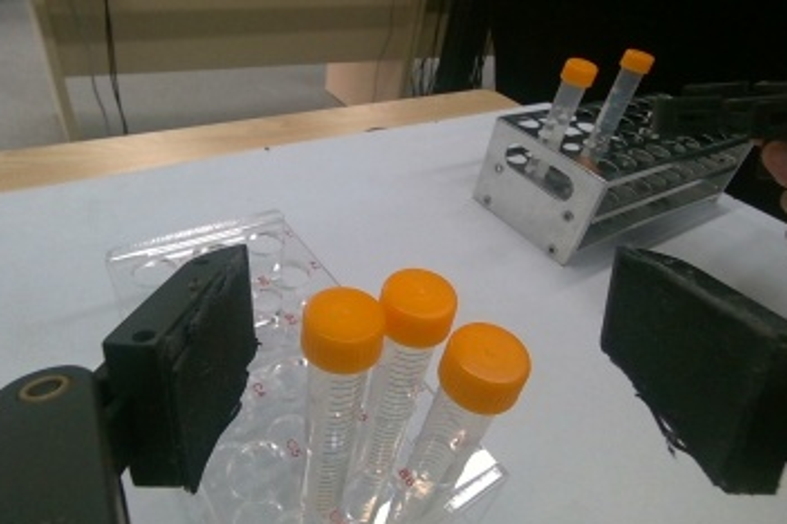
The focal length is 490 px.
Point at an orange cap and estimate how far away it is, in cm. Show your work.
Pixel: (485, 361)
Endpoints: (444, 352), (523, 384)
Size in pixels = sqrt((523 - 444)^2 + (384 - 352)^2) = 85 px
Actual size: about 2.0 cm
Depth = focal length * actual size / size in pixels = 490 * 2.0 / 85 = 11.5 cm
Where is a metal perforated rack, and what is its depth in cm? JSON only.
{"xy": [597, 195], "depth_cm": 32.1}
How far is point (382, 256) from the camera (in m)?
0.34
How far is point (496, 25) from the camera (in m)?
1.47
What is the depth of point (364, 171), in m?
0.43
